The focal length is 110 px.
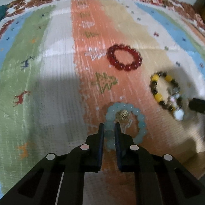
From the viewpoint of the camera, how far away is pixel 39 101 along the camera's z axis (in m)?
0.148

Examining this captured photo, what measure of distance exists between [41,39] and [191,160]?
0.402m

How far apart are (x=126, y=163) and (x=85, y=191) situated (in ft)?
0.290

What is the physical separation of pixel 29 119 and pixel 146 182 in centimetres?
16.0

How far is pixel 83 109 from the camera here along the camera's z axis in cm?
15.1

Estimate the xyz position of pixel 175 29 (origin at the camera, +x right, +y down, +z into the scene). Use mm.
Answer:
(305, -309, 309)

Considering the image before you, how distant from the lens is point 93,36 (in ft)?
0.712

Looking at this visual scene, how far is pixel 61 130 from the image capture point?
0.443 ft

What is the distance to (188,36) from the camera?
307 mm

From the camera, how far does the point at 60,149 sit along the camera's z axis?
4.91 inches

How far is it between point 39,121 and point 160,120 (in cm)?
18.0

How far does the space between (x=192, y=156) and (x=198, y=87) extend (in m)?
0.165

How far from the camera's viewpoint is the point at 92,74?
6.92 inches

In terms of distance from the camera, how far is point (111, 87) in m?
0.169

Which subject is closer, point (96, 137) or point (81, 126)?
point (96, 137)

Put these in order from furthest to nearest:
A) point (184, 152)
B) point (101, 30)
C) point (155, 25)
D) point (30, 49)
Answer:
point (155, 25)
point (101, 30)
point (30, 49)
point (184, 152)

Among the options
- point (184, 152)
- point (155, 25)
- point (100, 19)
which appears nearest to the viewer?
point (184, 152)

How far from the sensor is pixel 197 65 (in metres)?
0.226

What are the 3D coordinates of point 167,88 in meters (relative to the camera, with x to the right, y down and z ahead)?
(0.123, -0.027, 0.180)

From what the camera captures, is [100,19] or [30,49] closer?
[30,49]

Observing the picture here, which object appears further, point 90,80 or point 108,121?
point 90,80

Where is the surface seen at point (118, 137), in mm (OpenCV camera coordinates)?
(14, 31, 94)

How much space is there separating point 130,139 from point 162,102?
0.361 ft
